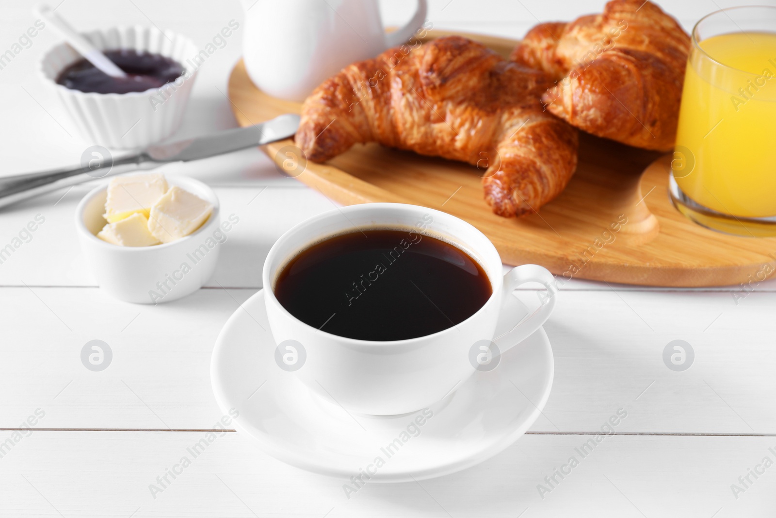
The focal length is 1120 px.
Range to the croissant at pixel (449, 118), in cm? -> 62.6
Between the butter pat at pixel (178, 214) and the croissant at pixel (449, 118), how far is it, in cm? -> 16.8
Given the white coffee cup at pixel (411, 357) and the jam bowl at pixel (126, 106), return the one closer to the camera. -> white coffee cup
Tell me: the white saucer or the butter pat at pixel (178, 214), which is nearer the camera? -> white saucer
Which is farther away in this picture, pixel (153, 131) or the butter bowl at pixel (153, 260)? -> pixel (153, 131)
Range to pixel (675, 279), in cm? -> 56.6
